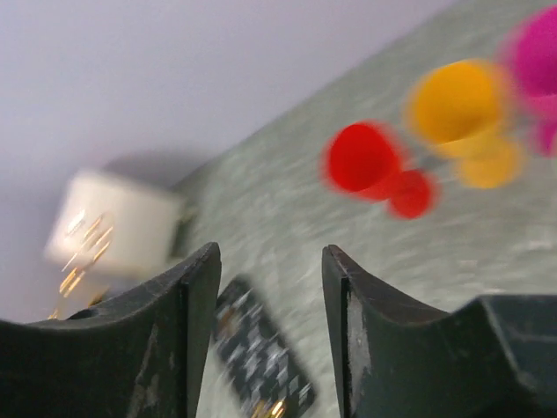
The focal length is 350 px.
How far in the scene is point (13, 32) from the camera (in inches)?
18.67

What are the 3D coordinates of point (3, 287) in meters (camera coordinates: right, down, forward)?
(-0.610, 0.174, 0.773)

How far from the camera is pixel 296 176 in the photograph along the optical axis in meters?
0.65

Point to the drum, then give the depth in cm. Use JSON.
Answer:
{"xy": [111, 217], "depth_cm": 67.9}

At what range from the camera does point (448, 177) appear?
463 mm

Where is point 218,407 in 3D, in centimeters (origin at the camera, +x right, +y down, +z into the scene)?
(-11.2, 37.0, 64.6)

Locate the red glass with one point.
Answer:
[362,161]

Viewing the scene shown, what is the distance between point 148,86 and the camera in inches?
23.75

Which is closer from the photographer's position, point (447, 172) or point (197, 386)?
point (197, 386)

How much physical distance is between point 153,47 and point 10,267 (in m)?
0.63

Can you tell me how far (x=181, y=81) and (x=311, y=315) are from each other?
45.4 cm

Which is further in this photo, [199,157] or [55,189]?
[55,189]

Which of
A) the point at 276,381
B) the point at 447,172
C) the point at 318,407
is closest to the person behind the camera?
the point at 447,172

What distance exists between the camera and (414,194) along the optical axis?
486 millimetres

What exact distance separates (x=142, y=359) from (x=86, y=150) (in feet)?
2.66

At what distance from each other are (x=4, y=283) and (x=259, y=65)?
73.3 cm

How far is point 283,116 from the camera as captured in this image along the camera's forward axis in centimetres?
70.8

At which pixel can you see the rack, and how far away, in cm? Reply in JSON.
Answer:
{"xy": [260, 359], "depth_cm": 58.0}

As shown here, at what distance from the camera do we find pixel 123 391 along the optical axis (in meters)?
0.06

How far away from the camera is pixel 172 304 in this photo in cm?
8.6
